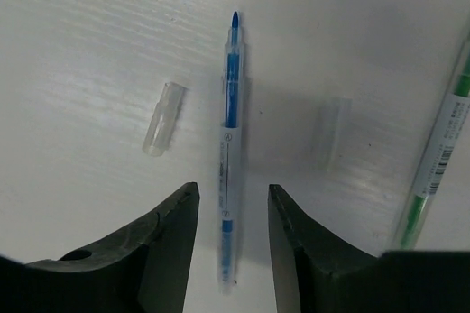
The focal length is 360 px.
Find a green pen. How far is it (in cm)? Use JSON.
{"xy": [456, 104], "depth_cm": 14.3}
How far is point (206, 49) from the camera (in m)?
0.146
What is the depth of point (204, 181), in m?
0.172
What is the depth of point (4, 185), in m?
0.181
